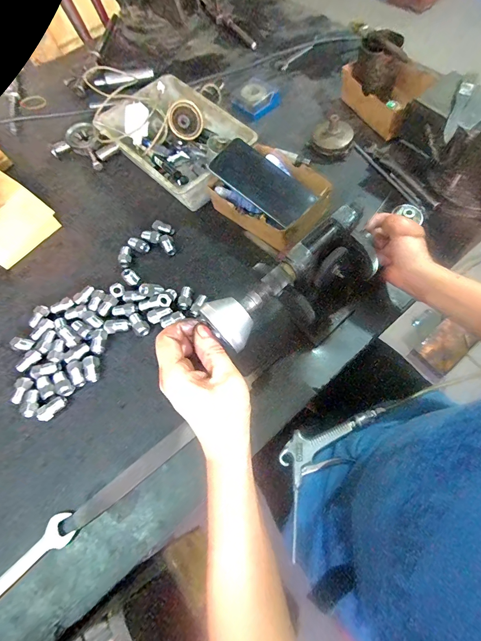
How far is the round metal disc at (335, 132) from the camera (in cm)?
57.9
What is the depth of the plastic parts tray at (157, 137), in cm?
57.3
